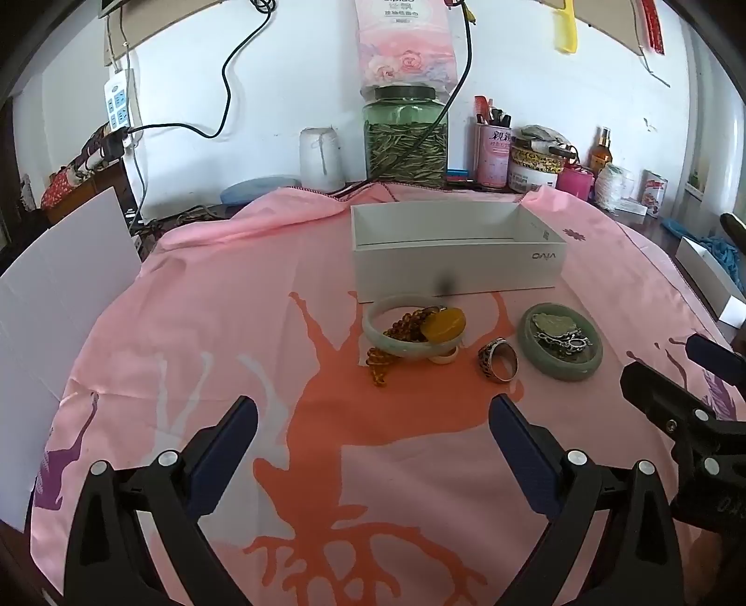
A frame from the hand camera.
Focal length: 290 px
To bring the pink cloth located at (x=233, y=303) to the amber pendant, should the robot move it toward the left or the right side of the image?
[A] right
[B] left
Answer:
[A]
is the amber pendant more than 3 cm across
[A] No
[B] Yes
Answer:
[A]
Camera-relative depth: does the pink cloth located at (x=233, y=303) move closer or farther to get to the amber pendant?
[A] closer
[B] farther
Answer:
[A]
